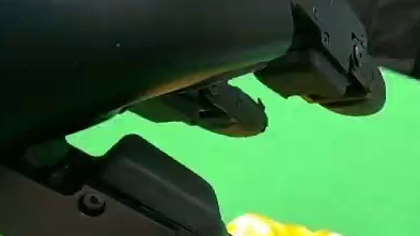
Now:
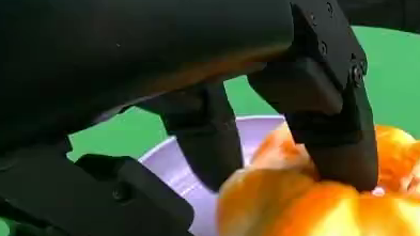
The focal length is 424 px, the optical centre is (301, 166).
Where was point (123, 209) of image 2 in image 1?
on the gripper
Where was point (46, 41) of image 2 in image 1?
on the gripper
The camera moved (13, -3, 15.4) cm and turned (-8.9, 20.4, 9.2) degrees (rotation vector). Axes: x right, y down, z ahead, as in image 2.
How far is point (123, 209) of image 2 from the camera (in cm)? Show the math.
In image 1: it moves with the camera, so can't triangulate
Estimated depth ≈ 8.3 cm
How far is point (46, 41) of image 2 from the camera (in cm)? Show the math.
In image 1: it moves with the camera, so can't triangulate
Estimated depth ≈ 5.3 cm
